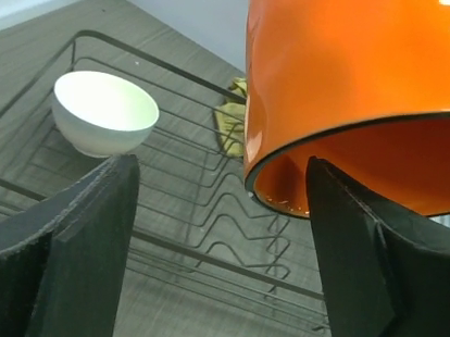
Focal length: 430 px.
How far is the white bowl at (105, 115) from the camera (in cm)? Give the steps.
Physical size ~ 11.6 cm
Edges: (52, 114), (159, 114)
Size in the image = 159 - 52 = 107 px
Depth = focal length * physical size / size in the image = 430 * 11.6 / 107 = 46.6 cm
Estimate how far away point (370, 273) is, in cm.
8.7
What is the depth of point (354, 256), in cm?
9.7
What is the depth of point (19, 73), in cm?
57.9
